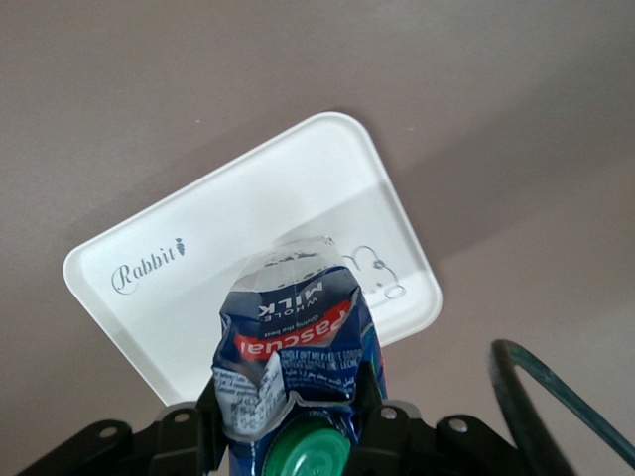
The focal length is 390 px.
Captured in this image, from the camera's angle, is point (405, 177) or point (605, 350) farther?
point (605, 350)

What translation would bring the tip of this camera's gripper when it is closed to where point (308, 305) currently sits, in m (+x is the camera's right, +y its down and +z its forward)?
(0.005, -0.028, 0.018)

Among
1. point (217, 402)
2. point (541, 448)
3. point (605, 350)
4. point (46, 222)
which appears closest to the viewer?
point (541, 448)

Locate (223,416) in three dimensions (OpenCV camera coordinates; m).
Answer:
(-0.032, 0.060, 0.129)

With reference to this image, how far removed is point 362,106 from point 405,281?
16.0 centimetres

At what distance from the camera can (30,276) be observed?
366 millimetres

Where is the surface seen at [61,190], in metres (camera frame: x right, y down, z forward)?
(-0.230, -0.043, 0.337)

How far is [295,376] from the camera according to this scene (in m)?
0.149

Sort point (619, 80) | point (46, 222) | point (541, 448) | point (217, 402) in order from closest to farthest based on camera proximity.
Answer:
1. point (541, 448)
2. point (217, 402)
3. point (619, 80)
4. point (46, 222)

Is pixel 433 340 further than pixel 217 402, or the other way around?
pixel 433 340

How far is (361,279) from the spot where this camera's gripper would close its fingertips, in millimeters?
200

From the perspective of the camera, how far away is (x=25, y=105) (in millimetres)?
314

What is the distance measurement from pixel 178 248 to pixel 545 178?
0.328 metres

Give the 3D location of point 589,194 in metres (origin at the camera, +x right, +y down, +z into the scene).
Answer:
(0.233, -0.039, 0.329)

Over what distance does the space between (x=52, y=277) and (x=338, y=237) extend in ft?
0.912

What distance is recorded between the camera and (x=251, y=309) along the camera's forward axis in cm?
18.2

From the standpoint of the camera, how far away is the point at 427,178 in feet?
1.075

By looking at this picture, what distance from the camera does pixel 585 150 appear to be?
316mm

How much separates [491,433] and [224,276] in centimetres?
28.9

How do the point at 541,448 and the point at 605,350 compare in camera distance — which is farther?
the point at 605,350

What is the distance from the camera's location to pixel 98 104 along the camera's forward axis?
312mm

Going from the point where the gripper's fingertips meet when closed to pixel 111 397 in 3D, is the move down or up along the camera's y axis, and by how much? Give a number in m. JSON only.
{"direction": "down", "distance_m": 0.112}

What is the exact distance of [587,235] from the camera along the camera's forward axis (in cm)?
34.1

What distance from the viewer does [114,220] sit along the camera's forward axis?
34.5cm

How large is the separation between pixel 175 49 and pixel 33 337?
0.322 meters

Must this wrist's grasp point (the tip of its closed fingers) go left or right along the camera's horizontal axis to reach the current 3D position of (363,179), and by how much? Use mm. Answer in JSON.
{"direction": "right", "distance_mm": 48}

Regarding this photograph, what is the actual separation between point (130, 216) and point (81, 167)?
0.187 ft
